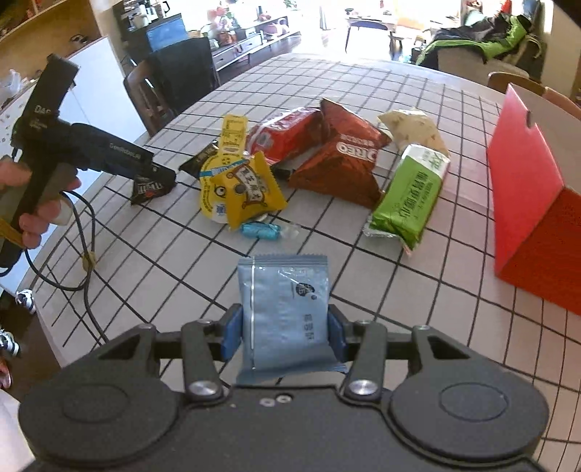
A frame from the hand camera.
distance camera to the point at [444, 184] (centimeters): 24
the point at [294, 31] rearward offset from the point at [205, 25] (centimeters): 98
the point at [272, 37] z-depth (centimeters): 274
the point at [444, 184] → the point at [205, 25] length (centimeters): 316
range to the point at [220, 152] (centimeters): 25
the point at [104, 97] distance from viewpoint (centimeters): 132
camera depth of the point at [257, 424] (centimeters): 5
